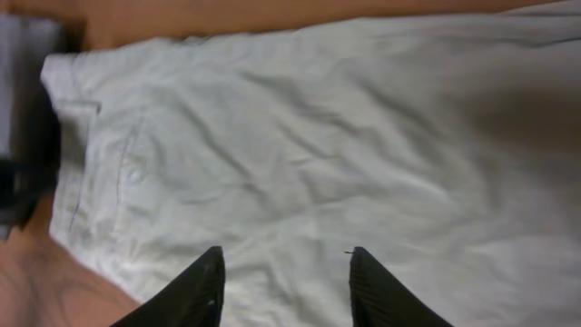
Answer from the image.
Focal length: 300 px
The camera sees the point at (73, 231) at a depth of 351 millimetres.
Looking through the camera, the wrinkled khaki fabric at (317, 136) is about 222 millimetres away.
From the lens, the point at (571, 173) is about 156 millimetres away.
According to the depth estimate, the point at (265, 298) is 231 millimetres from the camera.
